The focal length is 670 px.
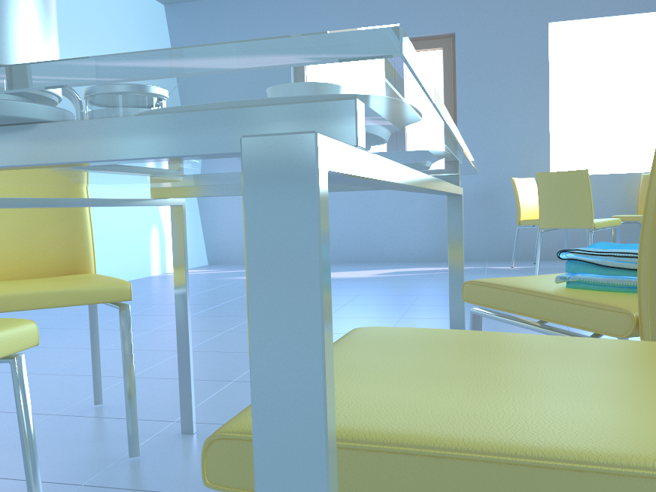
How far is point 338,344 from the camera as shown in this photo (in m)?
0.70

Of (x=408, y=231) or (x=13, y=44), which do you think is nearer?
(x=13, y=44)

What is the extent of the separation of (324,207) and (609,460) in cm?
24

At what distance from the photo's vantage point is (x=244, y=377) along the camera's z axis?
2.08 m

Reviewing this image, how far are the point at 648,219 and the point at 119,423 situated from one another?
131 centimetres

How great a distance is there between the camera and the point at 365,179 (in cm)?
36

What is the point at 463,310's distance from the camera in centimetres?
139

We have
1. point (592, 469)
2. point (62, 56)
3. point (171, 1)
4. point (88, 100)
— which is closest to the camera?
point (88, 100)

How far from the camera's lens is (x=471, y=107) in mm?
5755

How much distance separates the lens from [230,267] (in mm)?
6073

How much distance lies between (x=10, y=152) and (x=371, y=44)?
247mm

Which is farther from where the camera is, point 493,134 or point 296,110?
point 493,134

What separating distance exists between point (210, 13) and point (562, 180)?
12.3 ft

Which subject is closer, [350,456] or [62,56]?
[350,456]

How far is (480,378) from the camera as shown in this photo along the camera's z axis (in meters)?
0.56

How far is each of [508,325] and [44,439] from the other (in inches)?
75.2

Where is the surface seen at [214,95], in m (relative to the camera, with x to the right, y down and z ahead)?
(-0.05, -0.07, 0.31)

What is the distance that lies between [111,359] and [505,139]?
4.23 m

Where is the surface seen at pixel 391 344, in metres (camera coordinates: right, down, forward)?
(0.07, 0.10, 0.69)

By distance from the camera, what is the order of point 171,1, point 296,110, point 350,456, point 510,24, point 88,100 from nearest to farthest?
point 88,100 → point 296,110 → point 350,456 → point 510,24 → point 171,1

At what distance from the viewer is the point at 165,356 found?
241 centimetres

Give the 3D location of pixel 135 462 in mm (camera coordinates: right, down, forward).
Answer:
(-405, 456, 1396)

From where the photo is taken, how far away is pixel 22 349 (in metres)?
0.91
